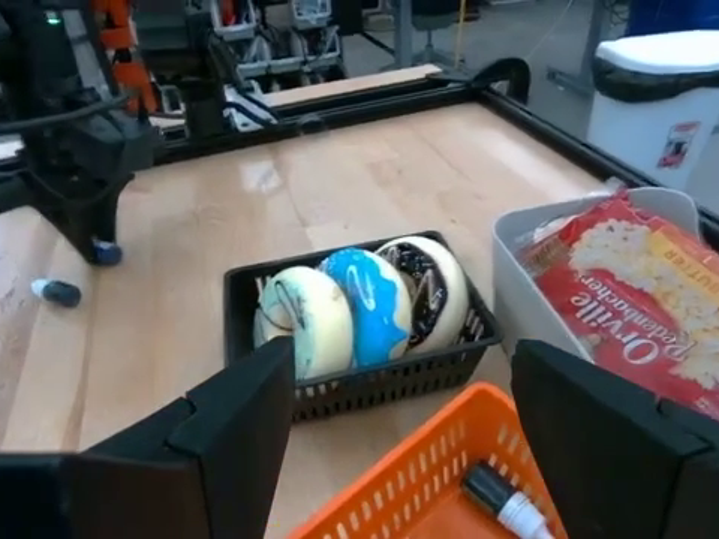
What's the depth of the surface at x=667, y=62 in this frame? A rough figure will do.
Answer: 1.39 meters
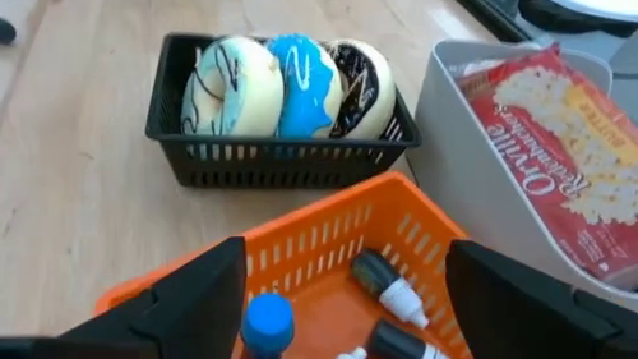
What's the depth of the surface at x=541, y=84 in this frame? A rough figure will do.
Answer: 0.26 meters
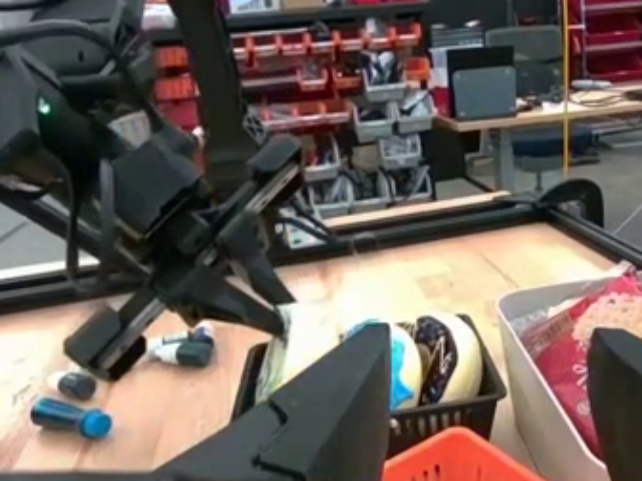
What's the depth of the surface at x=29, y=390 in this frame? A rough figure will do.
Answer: 0.54 meters
